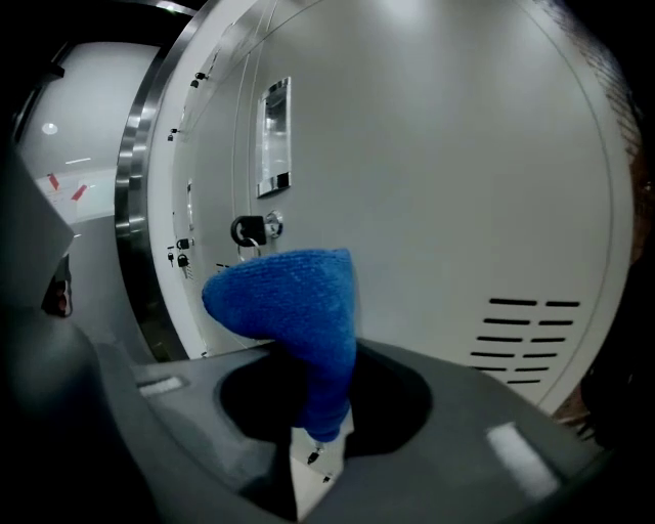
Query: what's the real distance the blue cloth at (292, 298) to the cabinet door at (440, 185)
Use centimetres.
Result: about 8.5 centimetres
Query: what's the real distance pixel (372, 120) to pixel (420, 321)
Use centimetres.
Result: about 11.8 centimetres
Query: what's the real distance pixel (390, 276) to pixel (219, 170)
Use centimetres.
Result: about 23.1 centimetres
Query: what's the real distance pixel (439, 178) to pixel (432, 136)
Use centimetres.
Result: about 2.2 centimetres
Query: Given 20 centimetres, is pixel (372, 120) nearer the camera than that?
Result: yes
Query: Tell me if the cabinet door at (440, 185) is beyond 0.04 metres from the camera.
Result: yes
